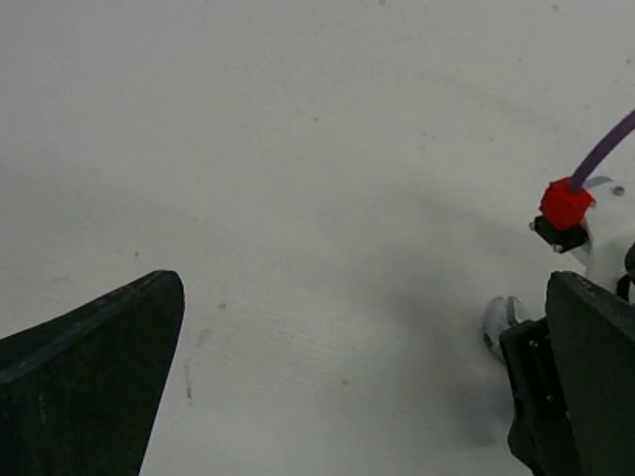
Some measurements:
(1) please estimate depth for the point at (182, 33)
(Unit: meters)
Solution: Roughly 0.445 meters.
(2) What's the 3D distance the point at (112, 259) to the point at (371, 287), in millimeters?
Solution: Roughly 166 millimeters.
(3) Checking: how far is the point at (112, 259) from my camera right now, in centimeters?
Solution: Roughly 38.7 centimeters.
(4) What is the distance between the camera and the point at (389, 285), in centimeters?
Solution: Roughly 42.2 centimeters.
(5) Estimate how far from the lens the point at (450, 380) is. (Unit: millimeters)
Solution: Roughly 411 millimeters.
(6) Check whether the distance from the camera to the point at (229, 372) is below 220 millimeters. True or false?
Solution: False.
